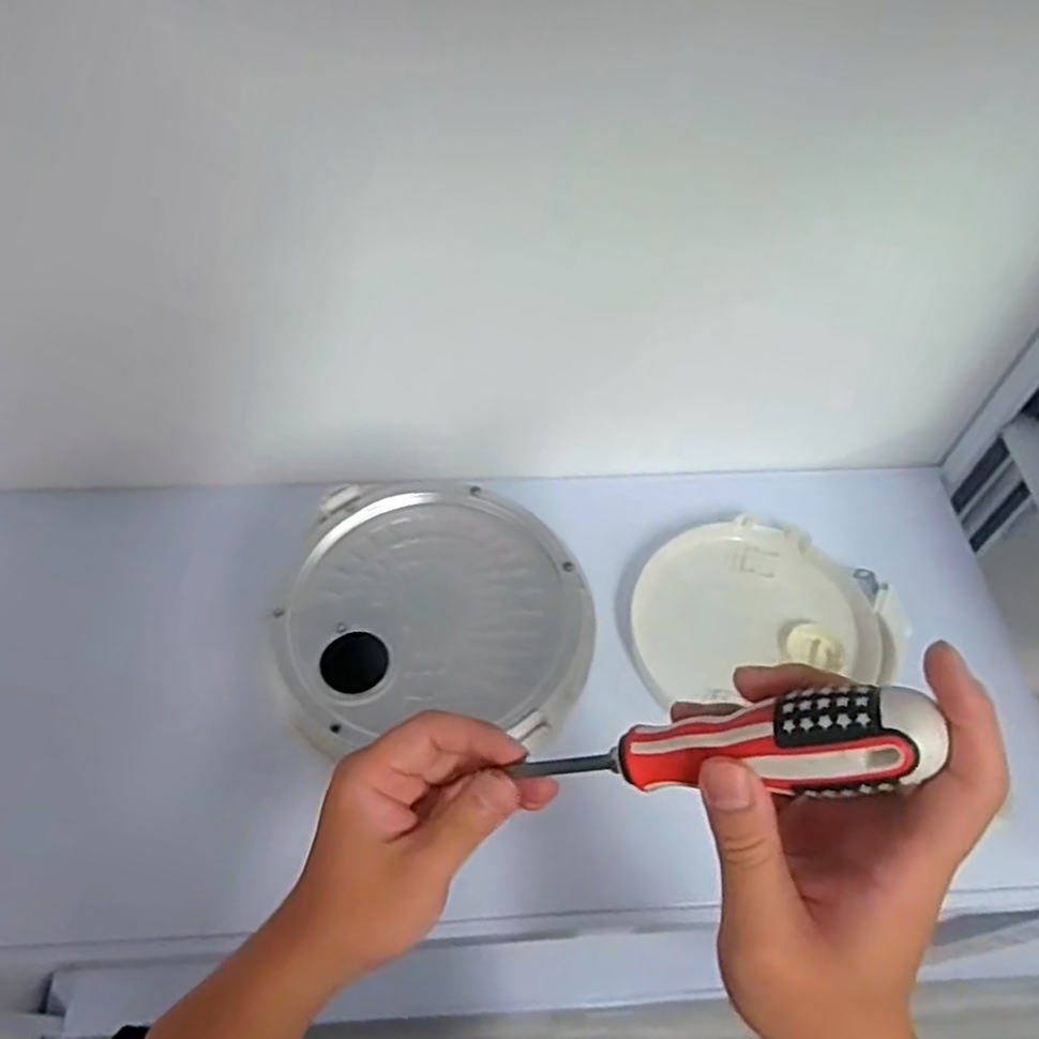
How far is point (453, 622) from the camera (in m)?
0.493
